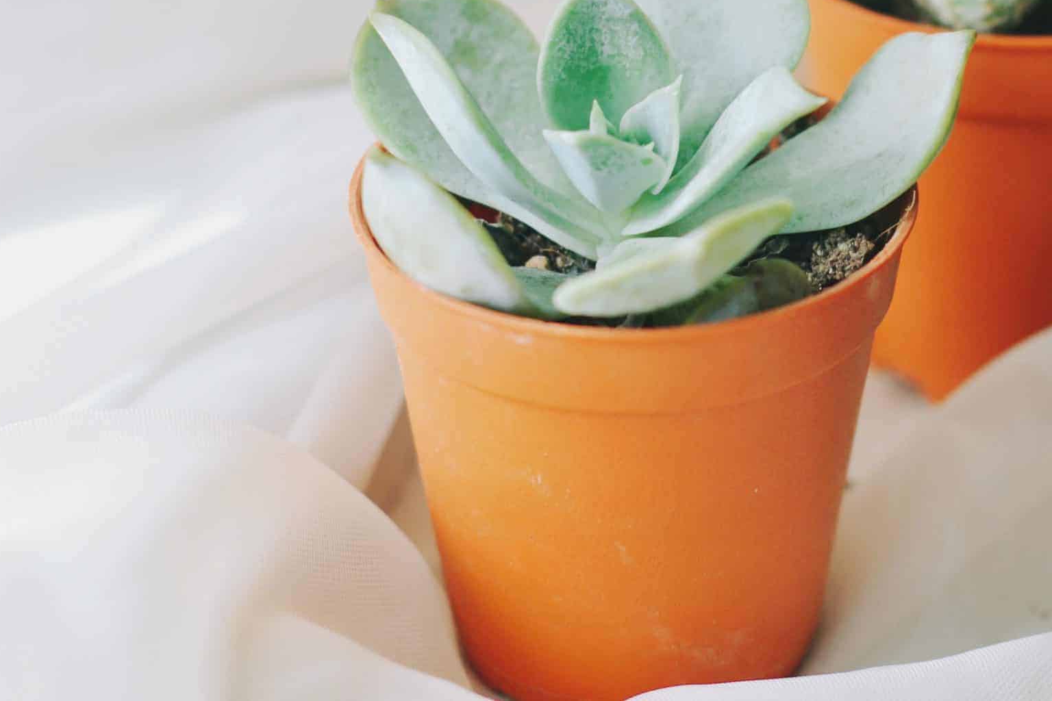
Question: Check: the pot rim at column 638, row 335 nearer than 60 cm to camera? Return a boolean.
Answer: True

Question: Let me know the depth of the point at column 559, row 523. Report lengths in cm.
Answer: About 25.3 cm.

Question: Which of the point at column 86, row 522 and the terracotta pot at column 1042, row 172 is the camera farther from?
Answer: The terracotta pot at column 1042, row 172.

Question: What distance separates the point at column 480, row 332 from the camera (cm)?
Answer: About 24.1 cm.

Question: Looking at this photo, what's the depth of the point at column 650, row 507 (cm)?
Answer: About 25.1 cm.

